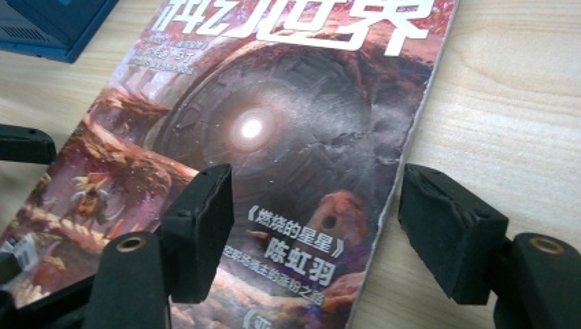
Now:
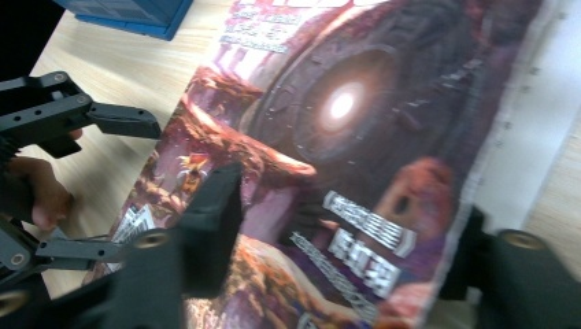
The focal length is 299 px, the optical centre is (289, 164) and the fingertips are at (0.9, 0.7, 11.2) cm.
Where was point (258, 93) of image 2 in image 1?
[164, 111]
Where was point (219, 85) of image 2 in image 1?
[125, 105]
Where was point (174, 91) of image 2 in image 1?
[75, 112]
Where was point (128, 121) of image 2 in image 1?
[13, 140]
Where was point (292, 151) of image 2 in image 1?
[203, 166]
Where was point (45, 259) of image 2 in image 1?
out of view
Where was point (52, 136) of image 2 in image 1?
out of view
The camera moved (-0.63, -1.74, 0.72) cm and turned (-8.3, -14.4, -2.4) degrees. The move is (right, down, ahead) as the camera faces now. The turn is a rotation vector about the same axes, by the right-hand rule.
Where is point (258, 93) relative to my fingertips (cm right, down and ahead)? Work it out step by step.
Same point in image 1: (164, 111)
Lens distortion: small
Corrected for the turn = (164, 111) rotated by (8.3, 14.4, 2.4) degrees = (246, 66)
Parallax in y = 66 − 93 = -27 px
Pixels from centre = 66 − 164 = -98 px
Depth = (focal length × move down − pixels from centre × move ahead) ÷ parallax = (299 × (-1.74) − (-98) × 0.72) ÷ (-27) = (-520.26 − (-70.56)) ÷ (-27) = -449.7 ÷ (-27) = 16.7 cm
Right of the camera = (x − centre x) × depth ÷ focal length = (258 − 289) × 16.7 ÷ 299 = -1.7 cm
Down from the camera = (y − centre y) × depth ÷ focal length = (93 − 164) × 16.7 ÷ 299 = -4.0 cm
From the fingertips = (right, down, depth) − fingertips = (-1.7, -4.0, 16.7) − (0.9, 0.7, 11.2) = (-2.6, -4.7, 5.5) cm
Would the fingertips close on that exact spot? no
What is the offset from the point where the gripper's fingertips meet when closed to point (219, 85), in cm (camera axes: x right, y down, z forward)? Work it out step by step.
Same point in image 1: (125, 105)
Lens distortion: small
Corrected for the turn = (125, 105) rotated by (8.3, 14.4, 2.4) degrees = (212, 61)
Parallax in y = 61 − 85 = -24 px
Pixels from centre = 61 − 164 = -103 px
Depth = (focal length × move down − pixels from centre × move ahead) ÷ parallax = (299 × (-1.74) − (-103) × 0.72) ÷ (-24) = (-520.26 − (-74.16)) ÷ (-24) = -446.1 ÷ (-24) = 18.6 cm
Right of the camera = (x − centre x) × depth ÷ focal length = (219 − 289) × 18.6 ÷ 299 = -4.4 cm
Down from the camera = (y − centre y) × depth ÷ focal length = (85 − 164) × 18.6 ÷ 299 = -4.9 cm
From the fingertips = (right, down, depth) − fingertips = (-4.4, -4.9, 18.6) − (0.9, 0.7, 11.2) = (-5.3, -5.6, 7.4) cm
Would the fingertips close on that exact spot? no
